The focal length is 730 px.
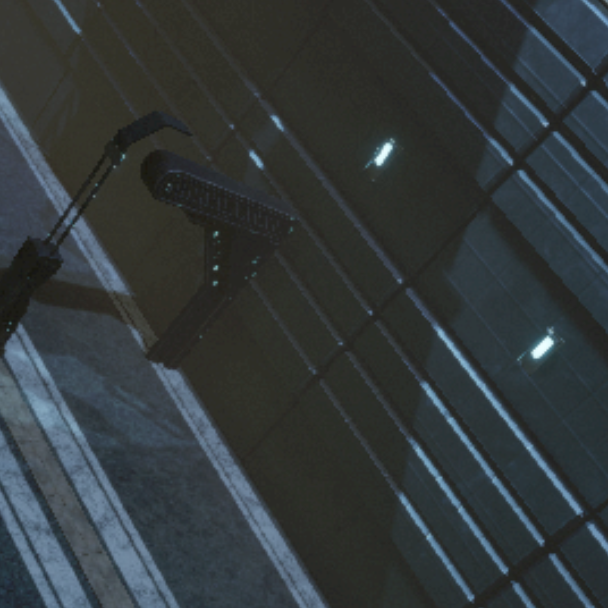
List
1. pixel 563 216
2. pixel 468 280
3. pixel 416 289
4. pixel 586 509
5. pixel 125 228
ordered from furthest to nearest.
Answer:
pixel 125 228 > pixel 416 289 > pixel 468 280 > pixel 563 216 > pixel 586 509

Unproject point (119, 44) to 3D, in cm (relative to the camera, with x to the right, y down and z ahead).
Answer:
(-435, -631, 2141)

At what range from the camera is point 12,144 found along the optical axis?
73.2 ft

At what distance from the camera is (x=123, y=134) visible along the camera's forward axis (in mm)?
13507

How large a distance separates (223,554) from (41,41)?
16.0 meters

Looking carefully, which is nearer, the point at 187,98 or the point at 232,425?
the point at 232,425

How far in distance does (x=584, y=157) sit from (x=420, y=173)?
345 centimetres

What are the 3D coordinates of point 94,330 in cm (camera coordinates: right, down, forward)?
(-454, 78, 1794)

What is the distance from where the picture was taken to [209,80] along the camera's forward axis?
1922cm

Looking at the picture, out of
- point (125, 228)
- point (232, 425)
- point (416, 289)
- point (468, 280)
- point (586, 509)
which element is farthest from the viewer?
point (125, 228)

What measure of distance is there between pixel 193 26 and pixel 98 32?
3421 mm

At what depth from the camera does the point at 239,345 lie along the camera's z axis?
17.9 metres

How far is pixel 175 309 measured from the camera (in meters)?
19.3

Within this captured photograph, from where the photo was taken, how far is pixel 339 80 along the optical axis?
17.1 metres

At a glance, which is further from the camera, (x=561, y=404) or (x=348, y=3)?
(x=348, y=3)

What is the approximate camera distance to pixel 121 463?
49.1 feet

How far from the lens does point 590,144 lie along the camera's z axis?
13.0 meters

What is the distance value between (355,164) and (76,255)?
7670mm

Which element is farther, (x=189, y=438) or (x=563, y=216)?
(x=189, y=438)

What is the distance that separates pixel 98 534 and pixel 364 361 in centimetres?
604

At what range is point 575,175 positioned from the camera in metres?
13.1

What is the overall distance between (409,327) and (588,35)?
6.28 m

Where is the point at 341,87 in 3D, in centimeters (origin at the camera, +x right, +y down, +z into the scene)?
(100, -454, 1704)
